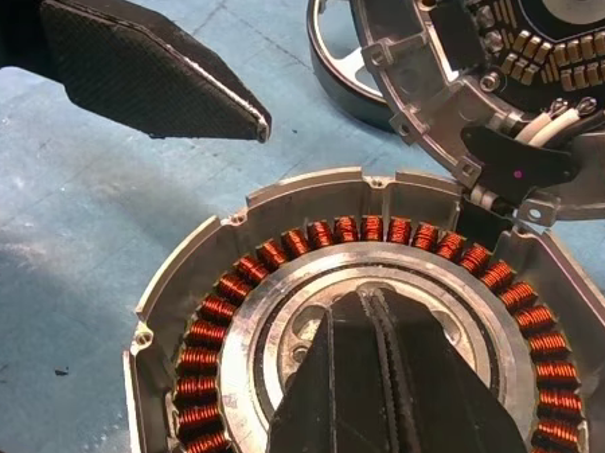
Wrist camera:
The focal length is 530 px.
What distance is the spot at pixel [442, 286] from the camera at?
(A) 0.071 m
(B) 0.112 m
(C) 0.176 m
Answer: B
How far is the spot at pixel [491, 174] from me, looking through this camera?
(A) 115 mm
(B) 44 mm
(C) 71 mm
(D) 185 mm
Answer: A
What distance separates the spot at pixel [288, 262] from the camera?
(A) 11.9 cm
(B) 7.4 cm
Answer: A
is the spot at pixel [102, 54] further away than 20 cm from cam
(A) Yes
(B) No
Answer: B
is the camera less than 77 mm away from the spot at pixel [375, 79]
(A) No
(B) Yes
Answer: A
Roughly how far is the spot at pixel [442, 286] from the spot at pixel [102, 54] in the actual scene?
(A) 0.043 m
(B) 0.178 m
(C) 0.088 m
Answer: C
